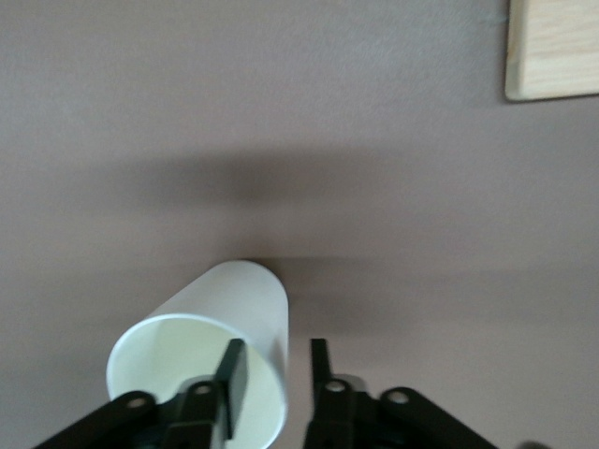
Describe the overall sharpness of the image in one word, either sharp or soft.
Soft
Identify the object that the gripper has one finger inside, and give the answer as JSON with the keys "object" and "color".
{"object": "cup", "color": "white"}
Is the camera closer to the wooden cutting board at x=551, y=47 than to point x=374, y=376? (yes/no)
Yes.
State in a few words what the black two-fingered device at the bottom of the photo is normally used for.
Gripping and moving objects
